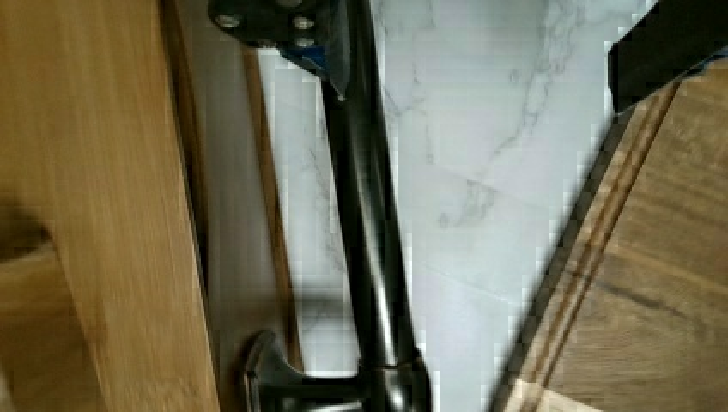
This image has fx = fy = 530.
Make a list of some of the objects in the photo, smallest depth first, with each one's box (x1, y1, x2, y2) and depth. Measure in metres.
light wooden furniture: [0, 0, 218, 412]; 0.140 m
black metal pole: [323, 2, 416, 367]; 0.186 m
light wooden furniture: [496, 62, 728, 412]; 0.253 m

